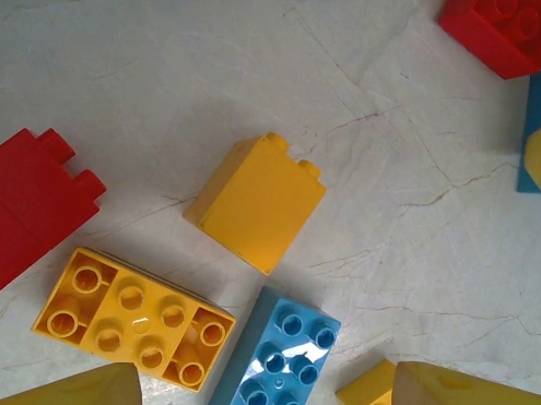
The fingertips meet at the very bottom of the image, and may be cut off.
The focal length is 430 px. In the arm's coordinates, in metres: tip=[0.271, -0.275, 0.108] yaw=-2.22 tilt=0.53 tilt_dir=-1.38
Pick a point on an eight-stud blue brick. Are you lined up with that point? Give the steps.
Eight-stud blue brick: at (271, 373)
Where the gripper would land: (196, 308)
Gap right in the image ≈ 0.028 m
Gap up in the image ≈ -0.028 m
Image right, in the arm's axes = (cos(yaw), sin(yaw)) = (cos(-2.22), sin(-2.22)) = (-0.605, -0.797)
Image up, in the arm's axes = (-sin(yaw), cos(yaw)) = (0.797, -0.605)
Move = gap right × image right + gap up × image up = 0.028 × (-0.605, -0.797) + (-0.028) × (0.797, -0.605) = (-0.039, -0.005) m
New position = tip + move = (0.271, -0.275) + (-0.039, -0.005) = (0.232, -0.280) m
Length of the move = √((-0.039)² + (-0.005)²) = 0.039 m
Lined up (within 0.02 m)? 0.039 ≥ 0.02, so no
